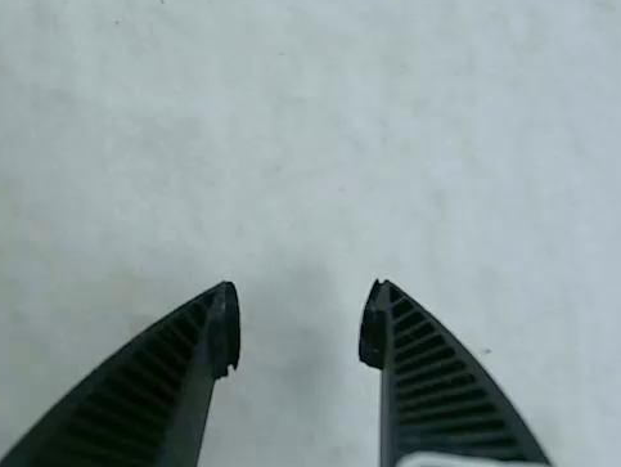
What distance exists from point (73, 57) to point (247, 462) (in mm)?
158

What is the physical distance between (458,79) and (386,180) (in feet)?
0.17

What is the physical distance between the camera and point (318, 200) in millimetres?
218

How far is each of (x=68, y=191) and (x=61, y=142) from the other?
0.02m

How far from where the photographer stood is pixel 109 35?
0.21 metres

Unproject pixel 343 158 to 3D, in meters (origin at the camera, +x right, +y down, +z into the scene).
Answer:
(0.013, -0.028, 0.221)

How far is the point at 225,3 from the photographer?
216 millimetres

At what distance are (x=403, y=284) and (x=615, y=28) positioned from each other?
139 millimetres

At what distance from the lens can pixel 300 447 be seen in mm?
207

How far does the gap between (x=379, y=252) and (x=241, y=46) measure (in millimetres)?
93

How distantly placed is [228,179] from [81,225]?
0.179 feet

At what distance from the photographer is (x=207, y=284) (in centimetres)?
20.8

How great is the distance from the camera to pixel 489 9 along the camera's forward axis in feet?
0.78

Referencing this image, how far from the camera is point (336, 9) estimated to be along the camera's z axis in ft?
0.74

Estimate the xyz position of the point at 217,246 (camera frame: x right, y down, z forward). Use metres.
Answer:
(-0.034, 0.005, 0.210)

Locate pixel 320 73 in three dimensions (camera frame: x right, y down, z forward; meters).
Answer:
(0.004, -0.061, 0.222)

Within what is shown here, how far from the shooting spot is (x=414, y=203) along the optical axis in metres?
0.22

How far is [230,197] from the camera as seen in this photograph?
0.699 feet
